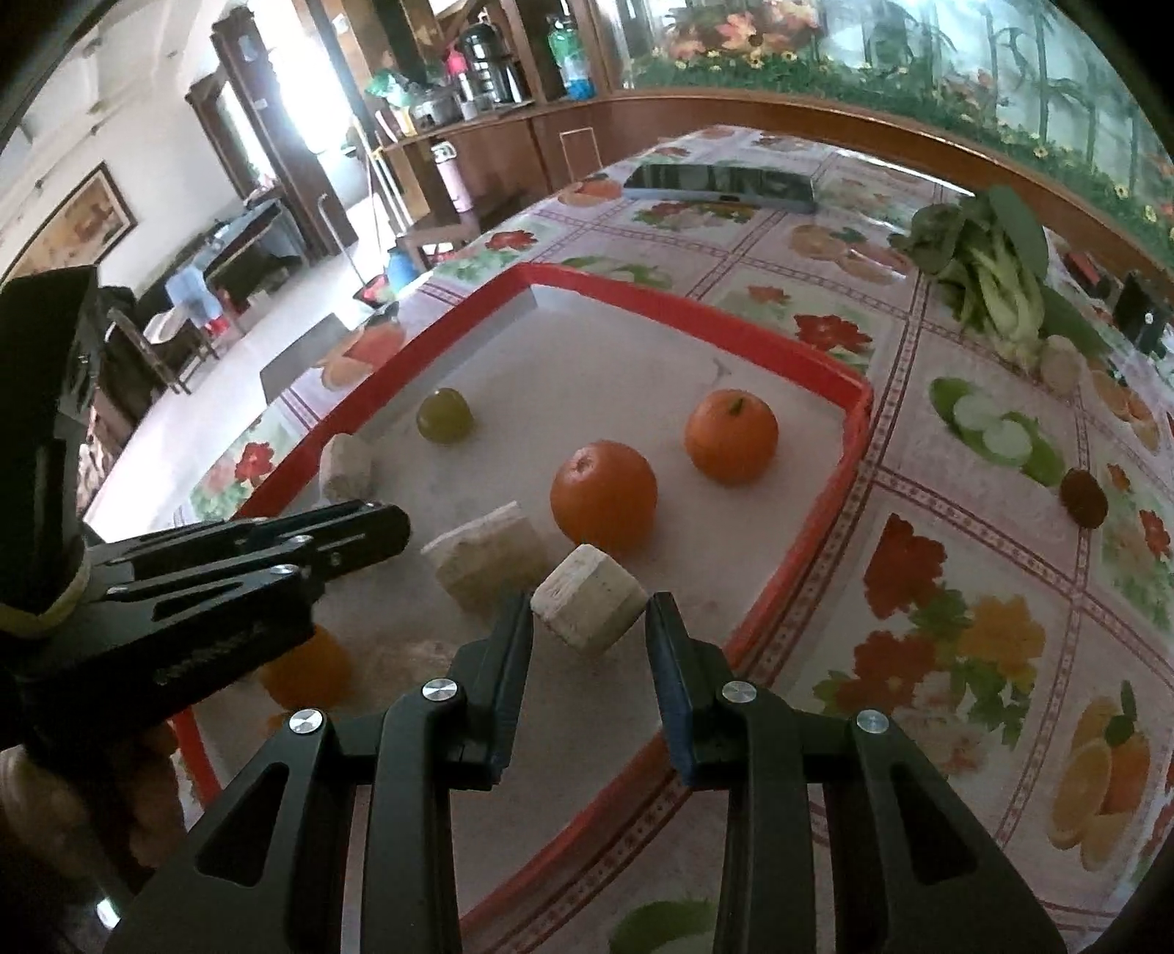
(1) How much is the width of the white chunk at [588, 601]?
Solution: 0.024 m.
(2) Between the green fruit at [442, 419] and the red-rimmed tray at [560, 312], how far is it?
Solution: 0.096 m.
